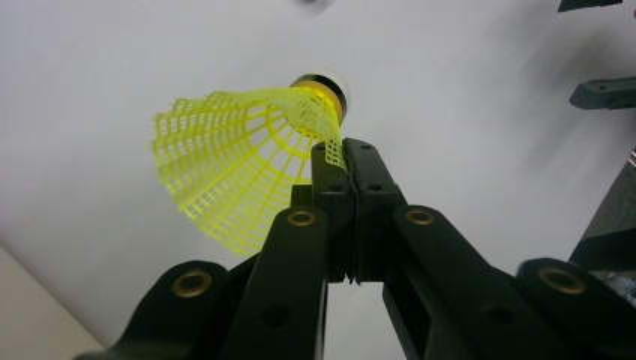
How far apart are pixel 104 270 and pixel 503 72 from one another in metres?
0.33

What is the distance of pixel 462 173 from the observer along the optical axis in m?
0.25

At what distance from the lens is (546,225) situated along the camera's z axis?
254 millimetres

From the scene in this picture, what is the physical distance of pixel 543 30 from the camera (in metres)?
0.29

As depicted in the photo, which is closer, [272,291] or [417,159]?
[272,291]

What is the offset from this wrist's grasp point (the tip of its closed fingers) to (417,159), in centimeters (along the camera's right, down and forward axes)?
(7.0, -1.1, 13.8)

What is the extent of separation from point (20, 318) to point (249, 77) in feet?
0.64

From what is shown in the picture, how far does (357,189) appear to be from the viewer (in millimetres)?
90

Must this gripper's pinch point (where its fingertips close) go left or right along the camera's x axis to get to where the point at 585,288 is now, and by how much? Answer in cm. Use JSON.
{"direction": "right", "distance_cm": 4.4}

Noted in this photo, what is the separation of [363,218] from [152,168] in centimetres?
17.6

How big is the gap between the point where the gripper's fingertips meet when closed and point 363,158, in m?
0.01

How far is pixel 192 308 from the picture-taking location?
5.6 centimetres

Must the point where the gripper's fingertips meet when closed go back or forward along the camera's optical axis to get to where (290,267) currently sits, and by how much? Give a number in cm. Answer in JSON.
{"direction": "back", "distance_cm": 4.4}

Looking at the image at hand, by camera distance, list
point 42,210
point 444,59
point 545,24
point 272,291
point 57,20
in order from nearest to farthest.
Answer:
point 272,291, point 42,210, point 57,20, point 444,59, point 545,24

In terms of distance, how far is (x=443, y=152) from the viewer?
25.0 centimetres

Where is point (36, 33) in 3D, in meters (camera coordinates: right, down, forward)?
(-0.186, -0.097, 0.214)

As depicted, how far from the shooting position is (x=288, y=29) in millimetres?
247

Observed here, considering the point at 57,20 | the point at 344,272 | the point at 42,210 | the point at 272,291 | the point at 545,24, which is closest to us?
the point at 272,291

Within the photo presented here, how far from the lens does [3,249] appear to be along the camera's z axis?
0.609 feet

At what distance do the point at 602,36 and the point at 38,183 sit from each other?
464 mm

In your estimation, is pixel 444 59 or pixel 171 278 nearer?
pixel 171 278

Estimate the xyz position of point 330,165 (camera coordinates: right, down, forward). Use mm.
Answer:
(4, -5, 103)

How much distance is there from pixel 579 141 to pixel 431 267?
0.969 ft

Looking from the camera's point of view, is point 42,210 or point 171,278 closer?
point 171,278

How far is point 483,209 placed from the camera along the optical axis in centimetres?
24.8

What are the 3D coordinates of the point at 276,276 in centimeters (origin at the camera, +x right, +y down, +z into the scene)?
(-0.8, 1.8, 6.1)

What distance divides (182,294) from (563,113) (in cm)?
32.9
